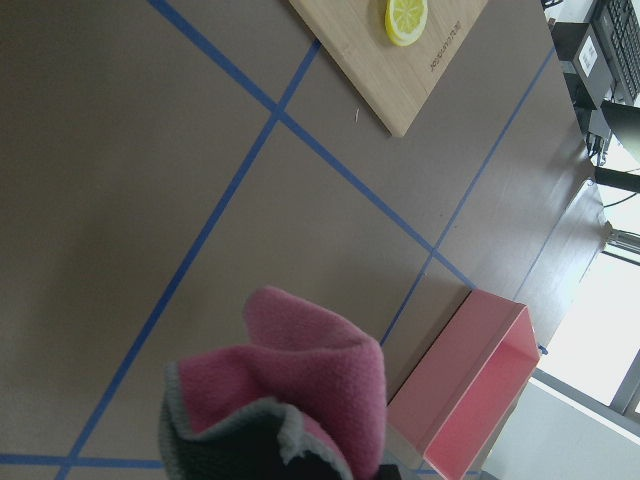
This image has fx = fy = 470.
(1) am i right that the spot at (123,461) is further from camera than the spot at (534,87)
(yes/no)
Solution: No
(2) Is the spot at (42,128) farther from the camera than the spot at (40,459)? (yes/no)
Solution: No
(3) From the camera, how far is the spot at (138,225) in centimeters? Leave out the unit.
Solution: 41.0
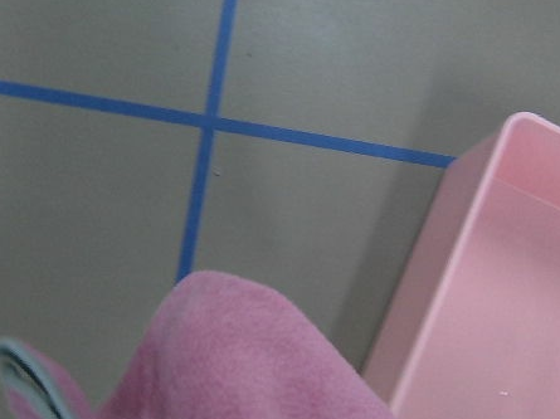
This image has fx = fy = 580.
(4) From the camera, how far is the spot at (500,239) in centimeters? Leave out the unit.
Solution: 45.2
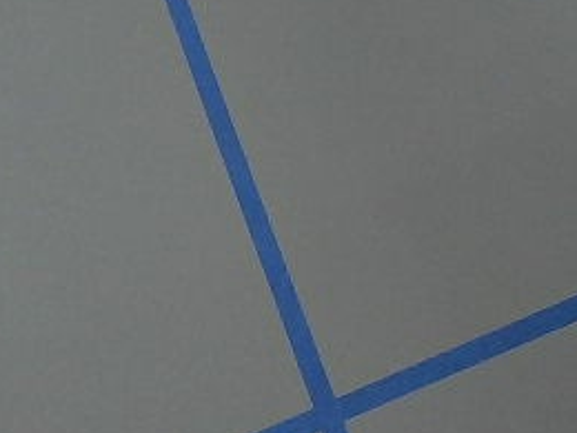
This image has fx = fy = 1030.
(5) From the camera, how far is the spot at (371,160) in centimeters? Leave out the unit.
Solution: 46.0
